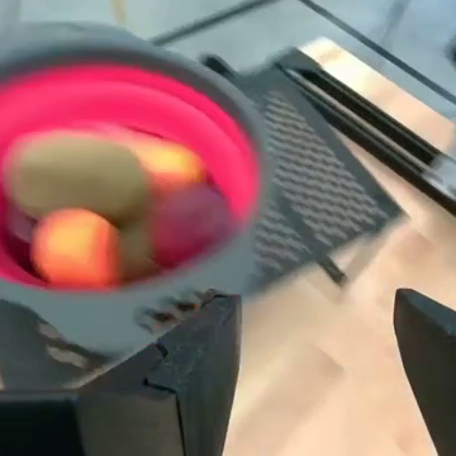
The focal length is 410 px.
What gripper opening do I need for the brown kiwi-like fruit at pixel column 70, row 170, in inches?
1.6 inches
